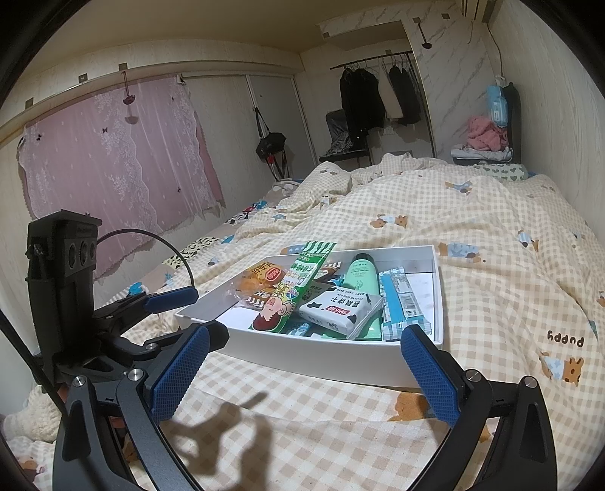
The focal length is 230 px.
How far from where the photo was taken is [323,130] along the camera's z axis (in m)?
2.509

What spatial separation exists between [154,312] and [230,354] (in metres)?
0.083

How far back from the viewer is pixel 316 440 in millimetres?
102

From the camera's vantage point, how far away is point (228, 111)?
167.6 cm

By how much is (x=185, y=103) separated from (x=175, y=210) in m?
0.858

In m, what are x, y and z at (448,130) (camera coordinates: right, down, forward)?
(1.187, -1.064, 1.449)

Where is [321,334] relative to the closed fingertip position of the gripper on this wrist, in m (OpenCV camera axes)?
(0.014, 0.034, 0.079)

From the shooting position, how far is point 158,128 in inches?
47.41

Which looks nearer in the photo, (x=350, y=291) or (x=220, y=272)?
(x=350, y=291)

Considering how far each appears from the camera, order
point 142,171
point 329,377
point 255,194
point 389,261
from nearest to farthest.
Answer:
point 329,377 < point 389,261 < point 142,171 < point 255,194

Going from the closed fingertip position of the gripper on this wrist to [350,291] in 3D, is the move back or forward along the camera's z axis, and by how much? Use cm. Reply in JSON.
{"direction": "forward", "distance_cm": 8.6}

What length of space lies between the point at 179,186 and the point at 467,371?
69.71 inches

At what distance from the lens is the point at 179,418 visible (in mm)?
123

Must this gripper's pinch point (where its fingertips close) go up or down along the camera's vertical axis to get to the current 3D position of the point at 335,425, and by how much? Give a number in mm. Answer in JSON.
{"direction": "down", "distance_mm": 60}

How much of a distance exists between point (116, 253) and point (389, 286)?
5.067 ft

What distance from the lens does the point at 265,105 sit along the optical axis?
78.41 inches

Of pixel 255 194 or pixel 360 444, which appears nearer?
pixel 360 444

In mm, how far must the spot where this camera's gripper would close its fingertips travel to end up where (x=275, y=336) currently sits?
41

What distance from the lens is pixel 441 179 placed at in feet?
1.510

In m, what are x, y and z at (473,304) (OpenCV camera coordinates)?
(0.158, 0.044, 0.175)

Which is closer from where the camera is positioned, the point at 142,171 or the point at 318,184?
the point at 318,184

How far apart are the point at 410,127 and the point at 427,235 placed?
228.0 centimetres

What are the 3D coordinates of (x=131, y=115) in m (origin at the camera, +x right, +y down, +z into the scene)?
(-1.167, -0.966, 1.009)

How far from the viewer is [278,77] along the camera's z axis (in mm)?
2061

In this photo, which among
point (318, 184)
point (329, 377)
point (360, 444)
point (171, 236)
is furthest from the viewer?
point (171, 236)

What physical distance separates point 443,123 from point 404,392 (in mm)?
2085

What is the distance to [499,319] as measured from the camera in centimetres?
14.7
